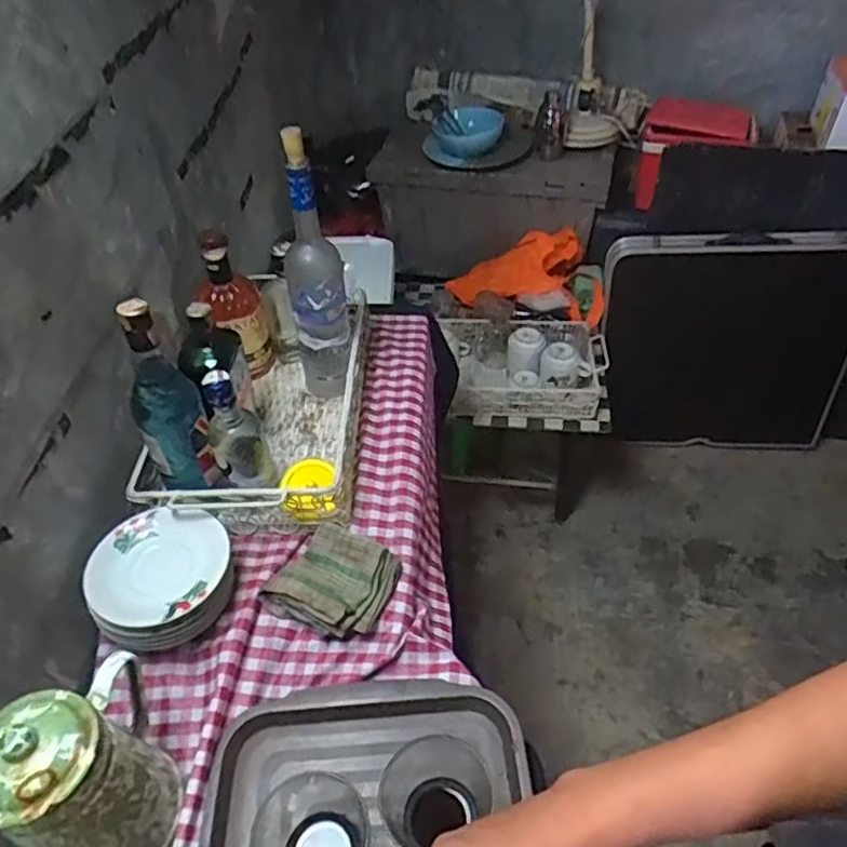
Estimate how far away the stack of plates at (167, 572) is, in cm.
74.0
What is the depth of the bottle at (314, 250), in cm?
88.1
